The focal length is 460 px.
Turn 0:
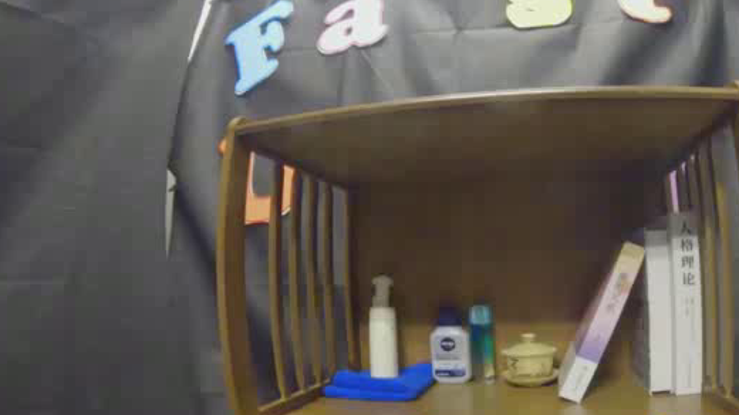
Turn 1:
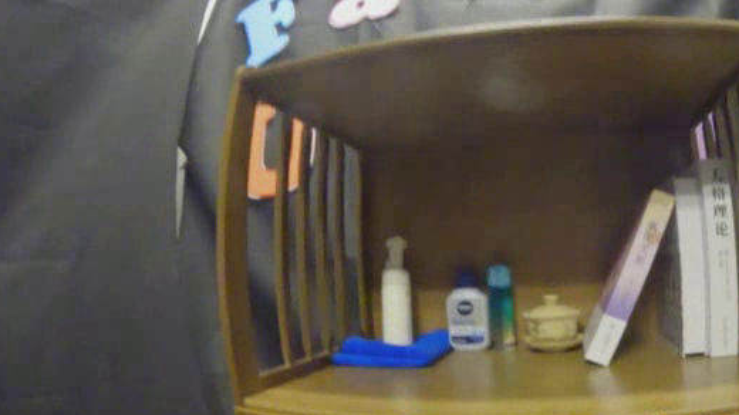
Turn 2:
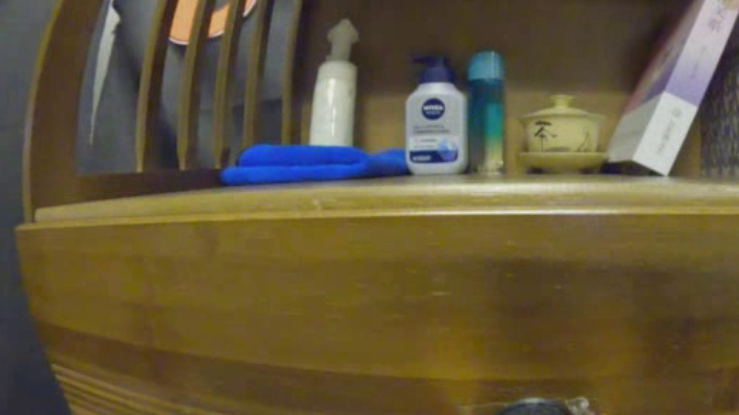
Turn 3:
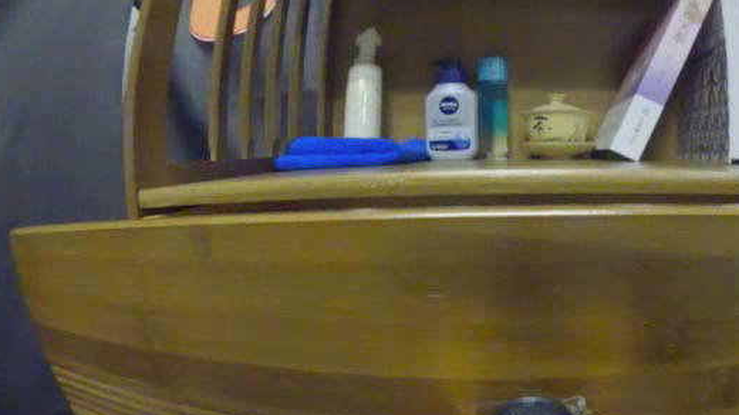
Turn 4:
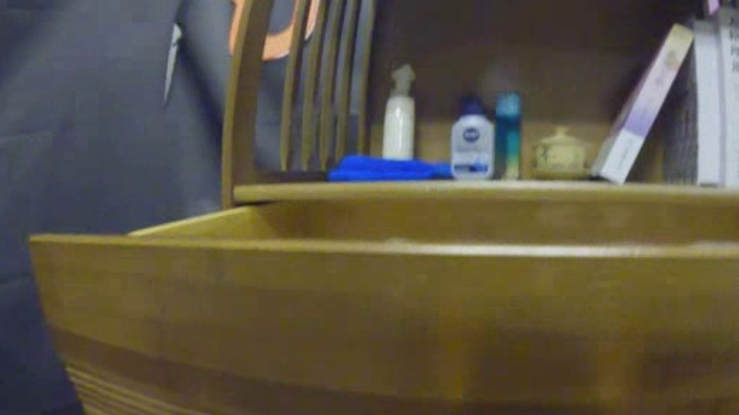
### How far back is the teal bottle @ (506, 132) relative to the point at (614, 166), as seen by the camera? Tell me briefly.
by 16.9cm

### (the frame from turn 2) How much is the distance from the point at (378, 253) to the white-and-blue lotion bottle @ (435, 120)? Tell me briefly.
About 32.7cm, straight-line.

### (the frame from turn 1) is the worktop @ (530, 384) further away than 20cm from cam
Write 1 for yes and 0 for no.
1

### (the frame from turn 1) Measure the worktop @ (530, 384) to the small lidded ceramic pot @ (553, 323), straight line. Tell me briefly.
Approximately 16.0cm.

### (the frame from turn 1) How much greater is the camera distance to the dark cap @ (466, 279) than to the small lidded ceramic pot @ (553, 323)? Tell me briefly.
9.4cm.

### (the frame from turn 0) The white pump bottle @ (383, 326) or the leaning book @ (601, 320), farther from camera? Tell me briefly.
the white pump bottle

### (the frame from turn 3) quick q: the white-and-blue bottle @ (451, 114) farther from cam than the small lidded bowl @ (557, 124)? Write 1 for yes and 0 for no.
1

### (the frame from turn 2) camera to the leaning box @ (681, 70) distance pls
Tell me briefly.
Depth: 25.6cm.

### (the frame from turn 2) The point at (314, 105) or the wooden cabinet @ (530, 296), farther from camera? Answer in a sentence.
I think the point at (314, 105).

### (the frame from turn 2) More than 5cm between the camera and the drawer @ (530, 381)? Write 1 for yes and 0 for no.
1

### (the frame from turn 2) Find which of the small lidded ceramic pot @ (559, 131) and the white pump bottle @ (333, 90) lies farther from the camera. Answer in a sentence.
That's the white pump bottle.

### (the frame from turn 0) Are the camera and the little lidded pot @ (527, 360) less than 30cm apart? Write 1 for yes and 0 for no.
0

